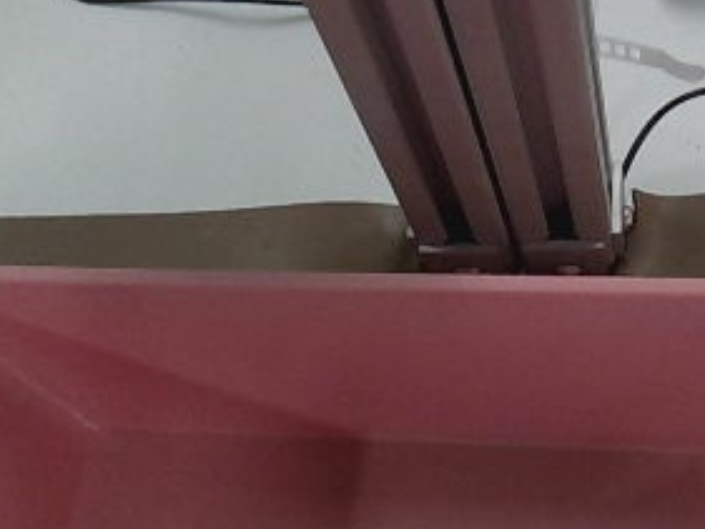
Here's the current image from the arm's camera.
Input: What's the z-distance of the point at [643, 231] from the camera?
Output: Around 37.3 centimeters.
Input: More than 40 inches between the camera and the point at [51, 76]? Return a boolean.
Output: False
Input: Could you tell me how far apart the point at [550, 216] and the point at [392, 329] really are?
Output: Around 7.7 centimeters.
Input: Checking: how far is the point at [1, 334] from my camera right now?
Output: Around 33.7 centimeters.
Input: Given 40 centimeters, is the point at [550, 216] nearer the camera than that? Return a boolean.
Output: True
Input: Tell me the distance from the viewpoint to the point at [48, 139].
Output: Around 60.9 centimeters.
